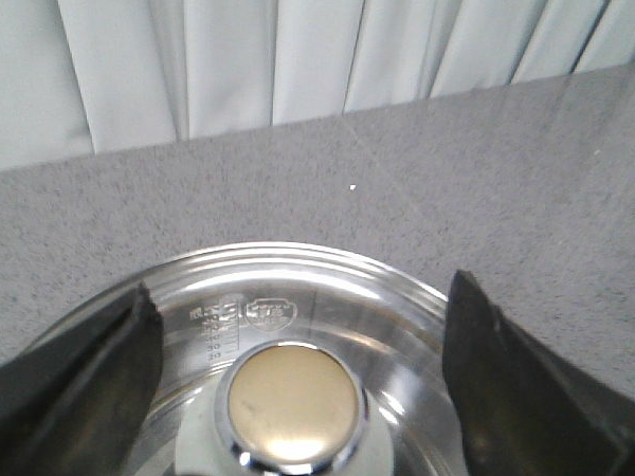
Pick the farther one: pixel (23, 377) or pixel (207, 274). Farther: pixel (207, 274)
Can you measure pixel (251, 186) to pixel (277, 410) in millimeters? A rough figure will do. Straight line: 379 millimeters.
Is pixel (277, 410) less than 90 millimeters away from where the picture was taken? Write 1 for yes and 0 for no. 0
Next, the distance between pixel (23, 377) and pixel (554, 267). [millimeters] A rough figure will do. Approximately 473 millimeters.
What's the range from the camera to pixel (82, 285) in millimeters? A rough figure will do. That's 414 millimeters.
